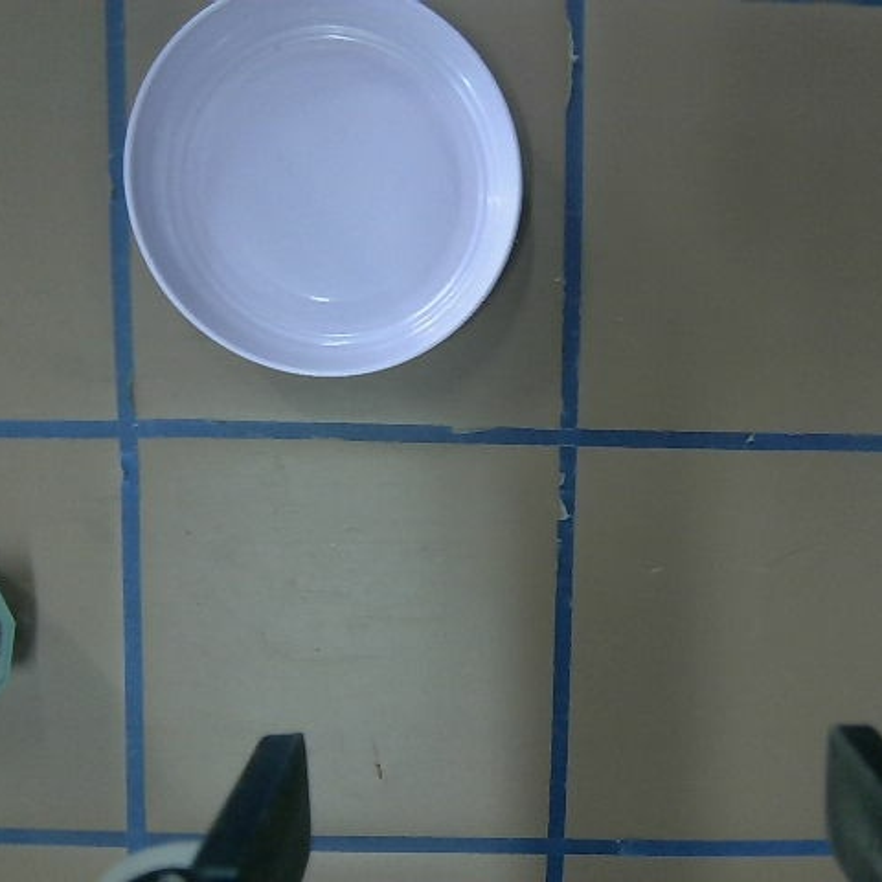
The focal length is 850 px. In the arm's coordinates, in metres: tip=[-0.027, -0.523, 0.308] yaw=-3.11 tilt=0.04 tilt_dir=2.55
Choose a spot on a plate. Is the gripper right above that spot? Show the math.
Plate: pixel (326, 175)
Spot straight below the gripper: (501, 474)
Gap right in the picture ~ -0.092 m
Gap up in the picture ~ 0.162 m
Picture right, in the arm's axes = (cos(yaw), sin(yaw)) = (cos(-3.11), sin(-3.11)) = (-1.000, -0.032)
Picture up, in the arm's axes = (-sin(yaw), cos(yaw)) = (0.032, -1.000)
Move = gap right * picture right + gap up * picture up = -0.092 * (-1.000, -0.032) + 0.162 * (0.032, -1.000) = (0.097, -0.159) m
Target = tip + move = (-0.027, -0.523) + (0.097, -0.159) = (0.070, -0.682) m
Distance to move = sqrt(0.097**2 + (-0.159)**2) = 0.186 m
Lined up (within 0.02 m)? 0.186 >= 0.02, so no
